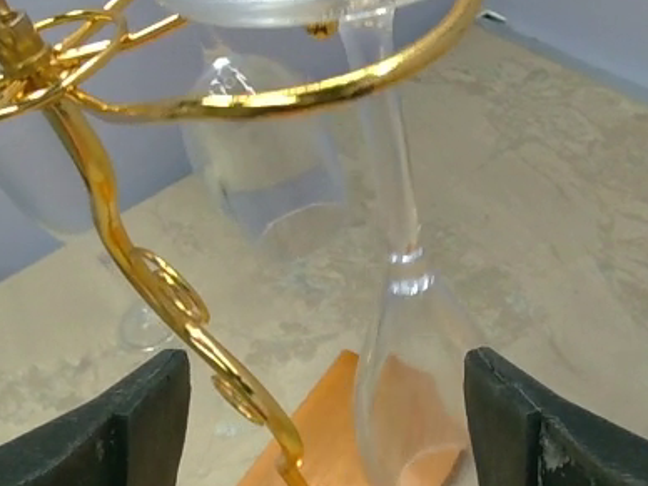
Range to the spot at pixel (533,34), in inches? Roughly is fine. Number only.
29

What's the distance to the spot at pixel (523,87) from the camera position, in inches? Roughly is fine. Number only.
26

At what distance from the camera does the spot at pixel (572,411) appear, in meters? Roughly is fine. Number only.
0.10

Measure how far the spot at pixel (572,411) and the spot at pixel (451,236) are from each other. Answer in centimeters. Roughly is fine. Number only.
44

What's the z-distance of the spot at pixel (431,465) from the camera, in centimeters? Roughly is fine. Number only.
38

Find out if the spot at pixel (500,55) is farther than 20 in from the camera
yes

